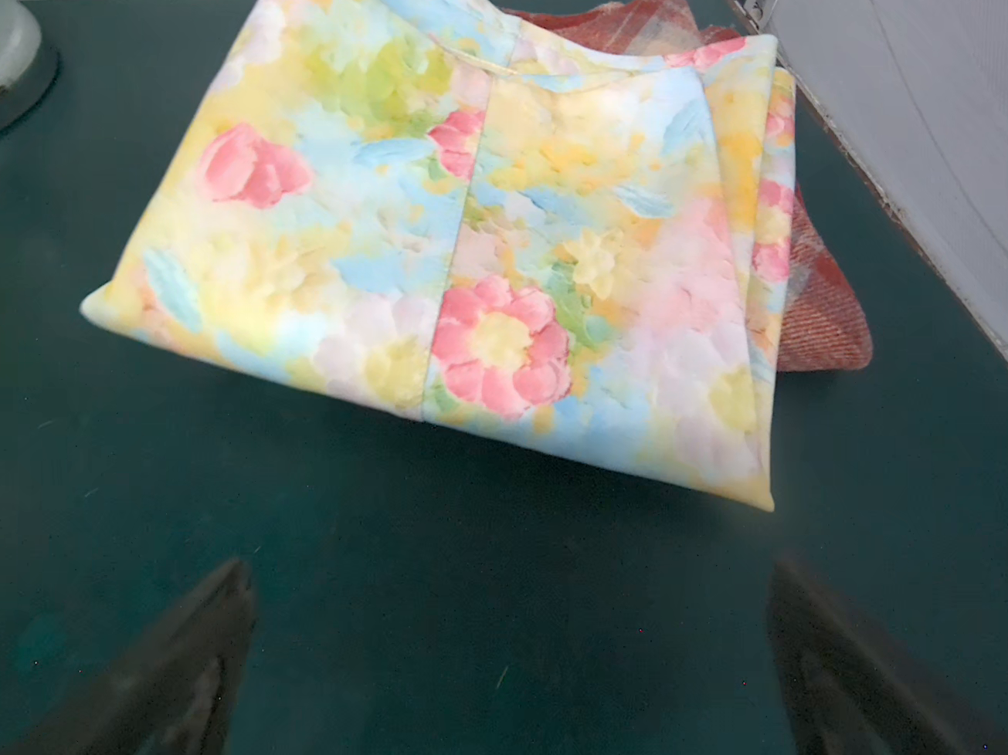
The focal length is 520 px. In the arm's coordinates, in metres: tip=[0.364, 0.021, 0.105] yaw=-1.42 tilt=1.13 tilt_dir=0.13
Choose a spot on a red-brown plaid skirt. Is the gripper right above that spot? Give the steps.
Red-brown plaid skirt: pixel (825, 316)
Where the gripper would land: (479, 659)
Error right in the picture ≈ 0.140 m
Error up in the picture ≈ 0.111 m
Picture right, in the arm's axes = (cos(yaw), sin(yaw)) = (cos(-1.42), sin(-1.42)) = (0.150, -0.989)
Picture up, in the arm's axes = (-sin(yaw), cos(yaw)) = (0.989, 0.150)
Move = error right * picture right + error up * picture up = 0.140 * (0.150, -0.989) + 0.111 * (0.989, 0.150) = (0.131, -0.122) m
Goal = tip + move = (0.364, 0.021) + (0.131, -0.122) = (0.495, -0.101) m
Distance to move = sqrt(0.131^2 + (-0.122)^2) = 0.179 m
Lined up (within 0.02 m)? 0.179 >= 0.02, so no
